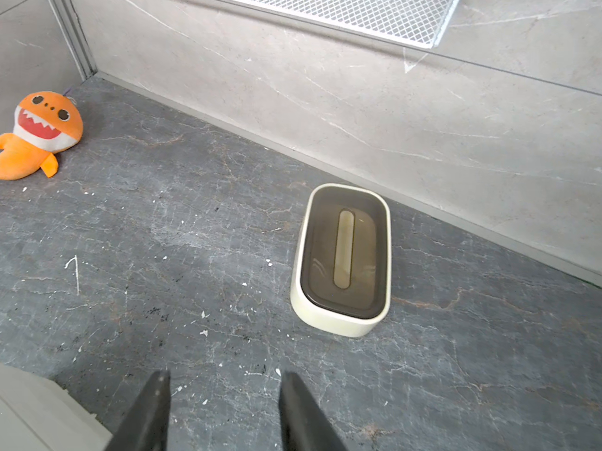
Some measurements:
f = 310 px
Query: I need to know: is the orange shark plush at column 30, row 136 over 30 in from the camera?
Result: No.
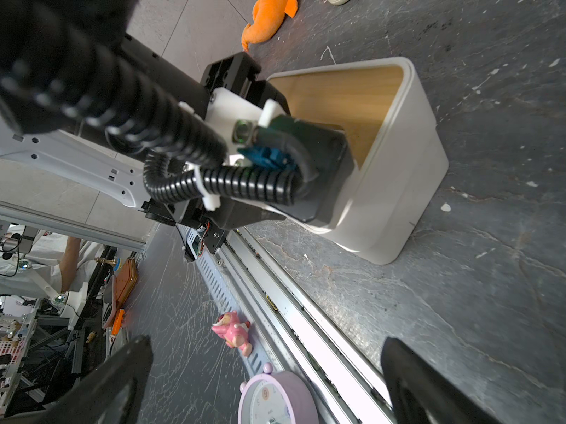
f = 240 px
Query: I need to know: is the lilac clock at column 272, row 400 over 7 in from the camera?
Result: Yes.
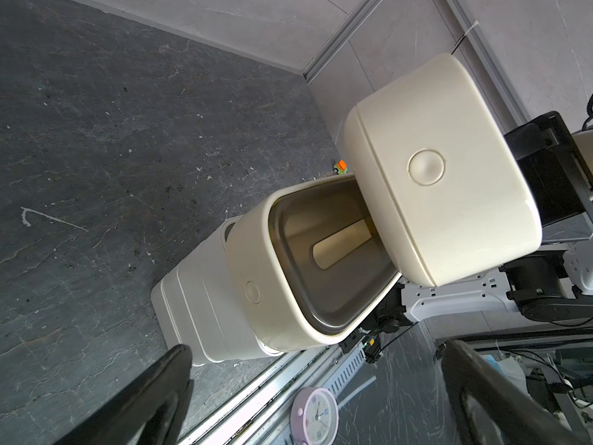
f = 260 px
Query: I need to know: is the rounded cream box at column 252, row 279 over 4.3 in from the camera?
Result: Yes.
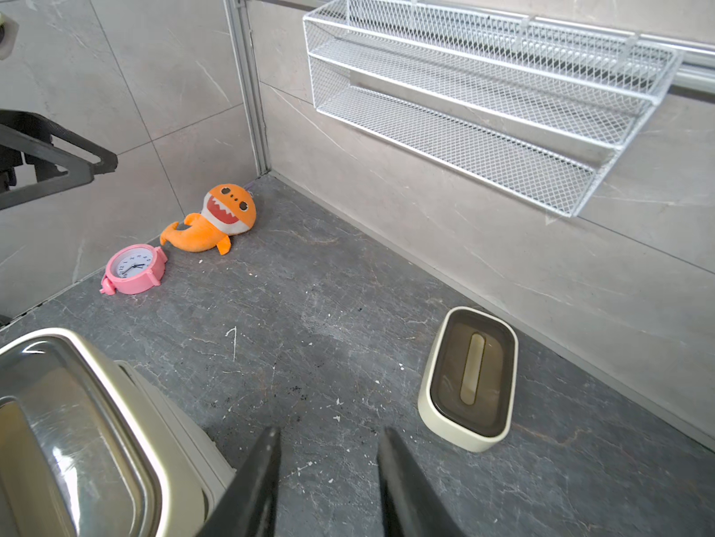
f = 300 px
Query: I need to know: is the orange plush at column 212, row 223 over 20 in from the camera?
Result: Yes.
